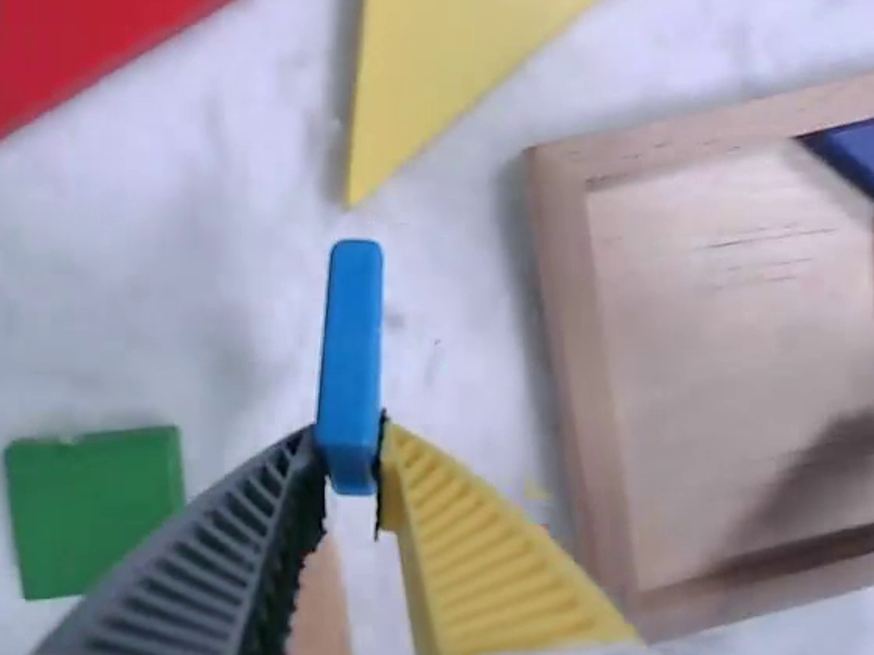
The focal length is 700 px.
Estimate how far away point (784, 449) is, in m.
0.169
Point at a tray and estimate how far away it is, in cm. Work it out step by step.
Location: (559, 340)
Endpoints: (696, 115), (769, 610)
Size in the image = √((769 - 696)² + (610 - 115)²) = 500 px
Real size ≈ 11.8 cm
Depth = focal length × real size / size in the image = 700 × 11.8 / 500 = 16.5 cm
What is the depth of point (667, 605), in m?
0.170
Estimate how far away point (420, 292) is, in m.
0.156
